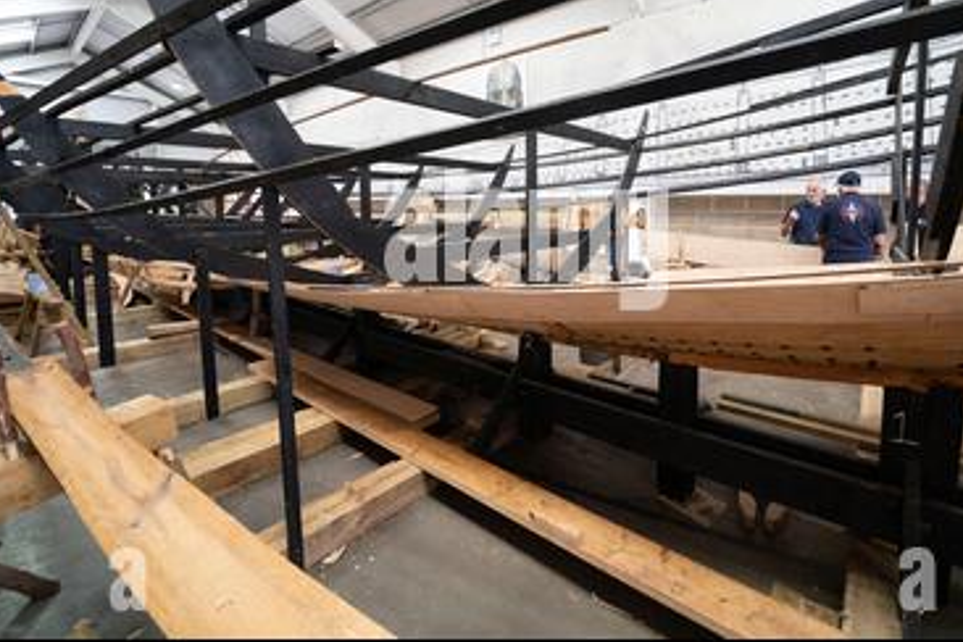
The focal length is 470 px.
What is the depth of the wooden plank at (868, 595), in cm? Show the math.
Endpoints: (872, 542), (871, 638)
Physical size ≈ 22.9 cm
Apparent size = √((872 − 871)² + (638 − 542)²) = 96 px
Distance from the camera = focal length × physical size ÷ apparent size = 470 × 22.9 ÷ 96 = 112.1 cm
